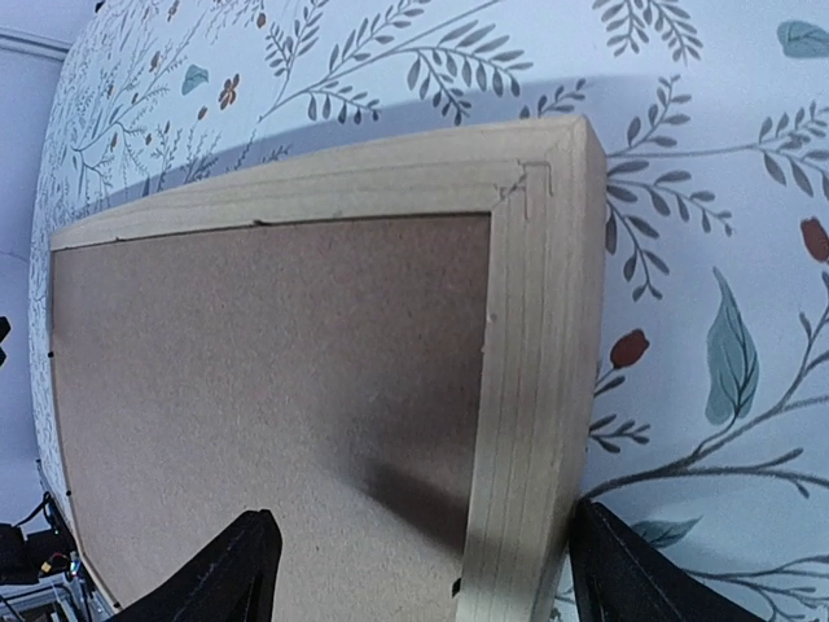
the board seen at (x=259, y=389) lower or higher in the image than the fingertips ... higher
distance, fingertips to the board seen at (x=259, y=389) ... 7.2 cm
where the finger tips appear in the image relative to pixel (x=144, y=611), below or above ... above
